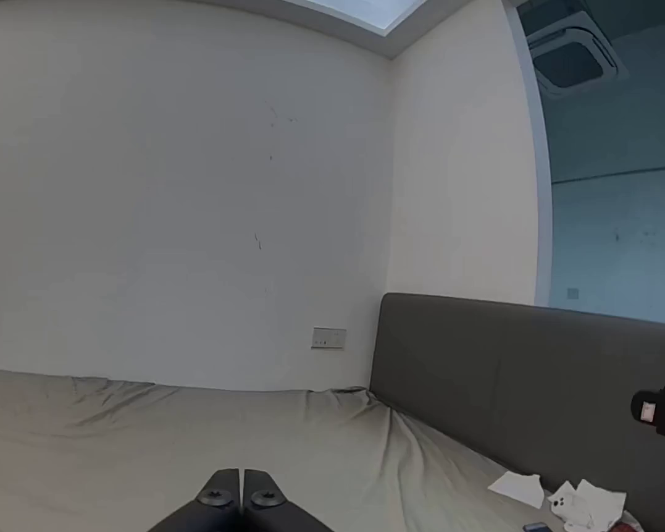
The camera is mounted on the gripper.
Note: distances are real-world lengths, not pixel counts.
Query: How distant is the point at [141, 83] from the point at [197, 113]? Use a full sentence.
Result: A straight line from the point at [197, 113] to the point at [141, 83] would be 29.1 cm long.
Query: Distance of the point at [197, 113] from the lens? Use a full sentence.
Result: The z-distance from the camera to the point at [197, 113] is 136.9 cm.
Query: what depth is the point at [18, 96] at
Use a full sentence.
Result: The range from the camera to the point at [18, 96] is 98.5 cm.
